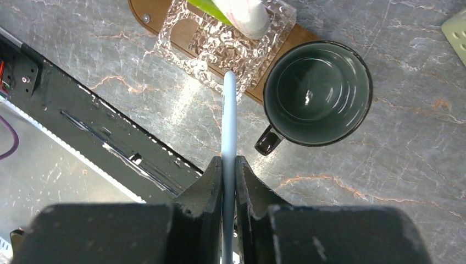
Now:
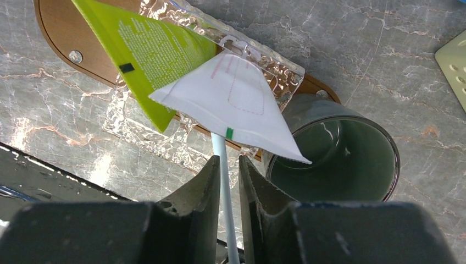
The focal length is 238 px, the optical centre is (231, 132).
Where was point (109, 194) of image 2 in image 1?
[150, 138]
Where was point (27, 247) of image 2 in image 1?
on the gripper
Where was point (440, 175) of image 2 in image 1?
[455, 152]
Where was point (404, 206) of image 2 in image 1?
on the gripper
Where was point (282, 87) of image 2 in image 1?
[278, 19]
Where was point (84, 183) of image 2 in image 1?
[134, 126]
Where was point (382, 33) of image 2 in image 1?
[389, 7]
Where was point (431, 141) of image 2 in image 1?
[442, 114]
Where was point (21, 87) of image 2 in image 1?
[106, 45]
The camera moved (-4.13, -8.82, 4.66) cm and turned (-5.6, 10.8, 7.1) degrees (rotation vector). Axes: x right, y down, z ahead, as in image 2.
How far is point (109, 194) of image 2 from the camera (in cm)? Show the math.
Match in image 1: (150, 138)
Lens distortion: small
With the camera's turn undone = (150, 138) rotated by (5.6, -10.8, -7.1) degrees = (96, 128)
Parallax in y = 128 - 194 = -66 px
Pixels from centre = 128 - 132 = -4 px
Depth = (focal length * move down - pixels from centre * move ahead) / parallax = (238 * (-8.82) - (-4) * 4.66) / (-66) = (-2099.16 - (-18.64)) / (-66) = -2080.52 / (-66) = 31.5 cm
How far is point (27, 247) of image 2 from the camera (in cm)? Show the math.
Match in image 1: it moves with the camera, so can't triangulate
Depth ≈ 3.0 cm
